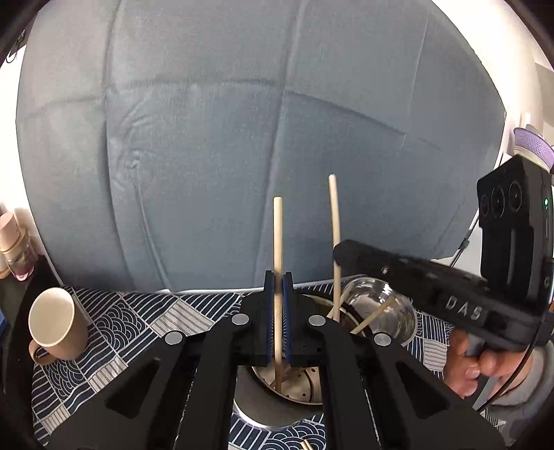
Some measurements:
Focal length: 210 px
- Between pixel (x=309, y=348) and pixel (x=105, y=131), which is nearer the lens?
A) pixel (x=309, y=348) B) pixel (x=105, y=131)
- A
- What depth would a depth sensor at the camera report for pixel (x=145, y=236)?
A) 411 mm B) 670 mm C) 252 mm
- C
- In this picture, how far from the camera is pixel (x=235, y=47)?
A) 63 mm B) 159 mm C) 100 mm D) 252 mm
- B
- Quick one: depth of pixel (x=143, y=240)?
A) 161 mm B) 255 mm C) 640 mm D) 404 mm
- B
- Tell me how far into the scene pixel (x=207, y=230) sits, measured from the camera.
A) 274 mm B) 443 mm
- A
